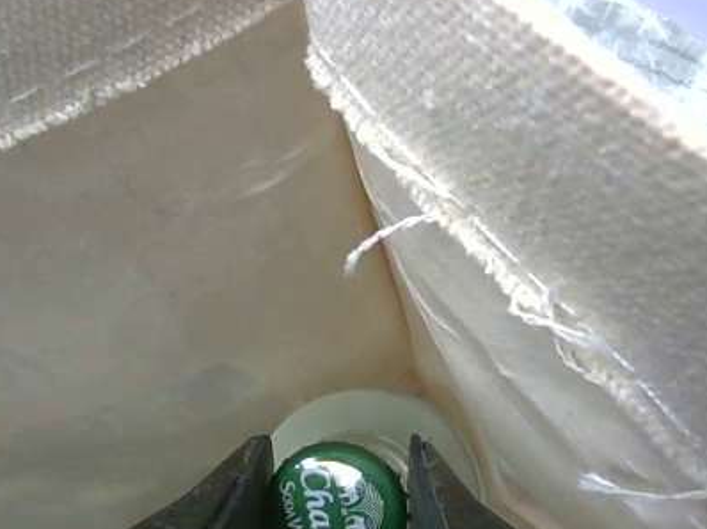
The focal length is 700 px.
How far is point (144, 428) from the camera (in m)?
0.16
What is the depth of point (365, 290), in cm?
15.1
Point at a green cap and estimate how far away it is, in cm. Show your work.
Location: (336, 505)
Opposite edges: (269, 514), (405, 514)
Size in pixels = 405 - 269 = 136 px
Real size: about 2.6 cm
Depth = focal length * real size / size in pixels = 700 * 2.6 / 136 = 13.4 cm
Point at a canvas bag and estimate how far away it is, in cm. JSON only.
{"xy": [23, 355], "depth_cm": 11.4}
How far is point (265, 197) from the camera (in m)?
0.10
